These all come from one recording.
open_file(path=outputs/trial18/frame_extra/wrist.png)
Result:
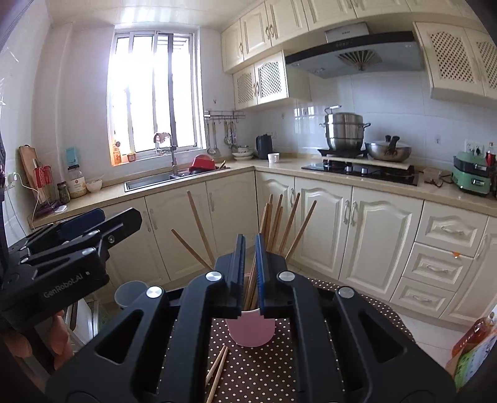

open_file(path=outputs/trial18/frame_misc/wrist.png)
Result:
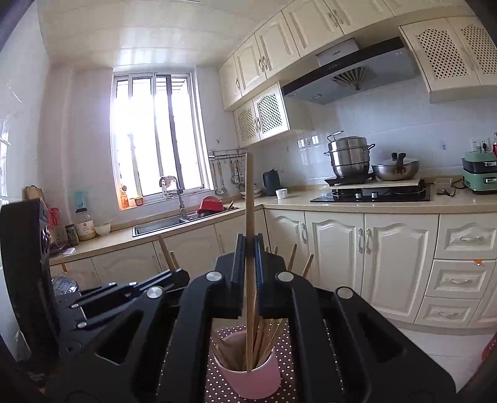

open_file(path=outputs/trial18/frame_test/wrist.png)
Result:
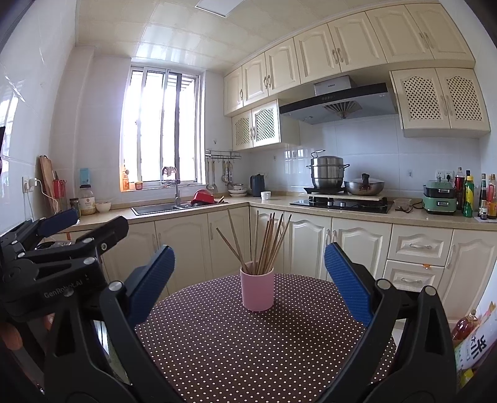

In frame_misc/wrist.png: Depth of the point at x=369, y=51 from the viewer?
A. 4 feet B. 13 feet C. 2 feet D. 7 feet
C. 2 feet

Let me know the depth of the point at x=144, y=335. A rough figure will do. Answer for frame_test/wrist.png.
1 foot.

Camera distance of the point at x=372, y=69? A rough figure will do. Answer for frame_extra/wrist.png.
3 feet.

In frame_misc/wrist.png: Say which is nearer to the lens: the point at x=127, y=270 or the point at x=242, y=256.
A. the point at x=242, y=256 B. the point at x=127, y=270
A. the point at x=242, y=256

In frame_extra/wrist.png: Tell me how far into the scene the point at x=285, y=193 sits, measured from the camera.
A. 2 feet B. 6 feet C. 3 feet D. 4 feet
D. 4 feet

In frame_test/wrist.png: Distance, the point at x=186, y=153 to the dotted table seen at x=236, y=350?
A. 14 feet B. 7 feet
B. 7 feet

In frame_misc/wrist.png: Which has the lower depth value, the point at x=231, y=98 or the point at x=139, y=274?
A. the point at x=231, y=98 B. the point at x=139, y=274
B. the point at x=139, y=274

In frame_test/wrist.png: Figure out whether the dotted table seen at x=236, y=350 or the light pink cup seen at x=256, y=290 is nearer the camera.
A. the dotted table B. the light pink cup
A. the dotted table

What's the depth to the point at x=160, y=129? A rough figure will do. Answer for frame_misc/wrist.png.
5 feet.

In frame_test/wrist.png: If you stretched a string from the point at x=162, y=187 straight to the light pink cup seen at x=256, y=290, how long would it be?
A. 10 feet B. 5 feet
B. 5 feet

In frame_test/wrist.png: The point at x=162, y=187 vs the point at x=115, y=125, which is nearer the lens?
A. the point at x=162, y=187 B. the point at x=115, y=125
B. the point at x=115, y=125

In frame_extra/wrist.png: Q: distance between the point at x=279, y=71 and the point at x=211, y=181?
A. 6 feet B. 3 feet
B. 3 feet

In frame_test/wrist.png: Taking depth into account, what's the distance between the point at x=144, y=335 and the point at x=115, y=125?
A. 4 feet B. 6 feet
B. 6 feet

